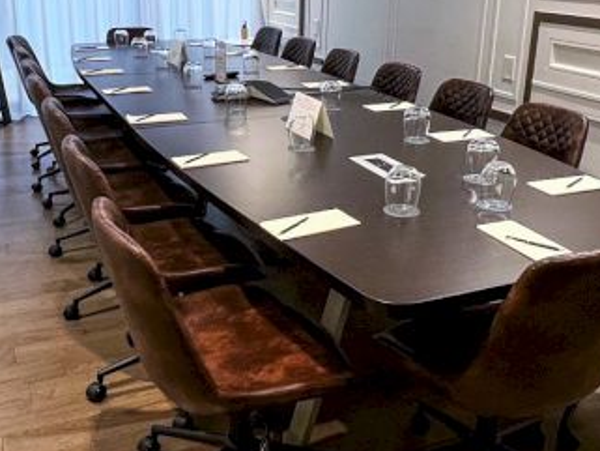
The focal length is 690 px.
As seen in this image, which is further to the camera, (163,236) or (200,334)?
(163,236)

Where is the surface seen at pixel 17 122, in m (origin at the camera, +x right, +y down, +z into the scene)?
(-2.36, -0.86, 5.71)

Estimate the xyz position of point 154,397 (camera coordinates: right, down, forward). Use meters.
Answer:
(-0.48, 0.57, 2.33)

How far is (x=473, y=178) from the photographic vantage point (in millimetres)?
2079

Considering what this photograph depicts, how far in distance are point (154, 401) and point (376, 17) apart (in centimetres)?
366

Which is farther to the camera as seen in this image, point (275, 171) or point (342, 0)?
point (342, 0)

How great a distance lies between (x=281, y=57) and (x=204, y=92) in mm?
1732

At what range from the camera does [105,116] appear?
13.3 ft

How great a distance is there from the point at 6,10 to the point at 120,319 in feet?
13.4

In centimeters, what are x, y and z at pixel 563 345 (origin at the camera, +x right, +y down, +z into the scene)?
(54, 24, 145)

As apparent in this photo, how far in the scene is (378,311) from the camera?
1.39 meters

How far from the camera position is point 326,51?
5831 millimetres

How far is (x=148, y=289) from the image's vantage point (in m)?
1.38

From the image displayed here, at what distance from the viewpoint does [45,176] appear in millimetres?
4298

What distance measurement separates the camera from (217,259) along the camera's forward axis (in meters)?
2.26

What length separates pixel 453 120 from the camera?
2.89 meters

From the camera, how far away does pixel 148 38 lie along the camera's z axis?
192 inches

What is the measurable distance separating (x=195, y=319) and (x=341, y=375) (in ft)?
1.45

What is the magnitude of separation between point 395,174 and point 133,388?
117 cm

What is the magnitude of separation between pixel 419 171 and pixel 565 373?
86cm

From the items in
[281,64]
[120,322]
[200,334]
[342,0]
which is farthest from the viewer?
[342,0]

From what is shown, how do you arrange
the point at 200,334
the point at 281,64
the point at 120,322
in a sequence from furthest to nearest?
the point at 281,64, the point at 120,322, the point at 200,334
